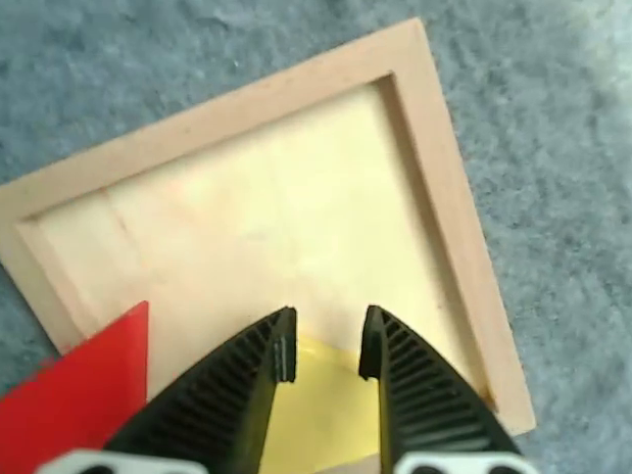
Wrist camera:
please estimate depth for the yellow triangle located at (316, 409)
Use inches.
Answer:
5.3 in
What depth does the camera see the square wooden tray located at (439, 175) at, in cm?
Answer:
11.5 cm
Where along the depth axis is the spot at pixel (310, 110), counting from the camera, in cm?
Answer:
11.6 cm
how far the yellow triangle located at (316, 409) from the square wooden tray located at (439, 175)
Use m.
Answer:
0.075 m
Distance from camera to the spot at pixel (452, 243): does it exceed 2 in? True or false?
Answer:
true
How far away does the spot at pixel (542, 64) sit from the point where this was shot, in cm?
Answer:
11.4 cm
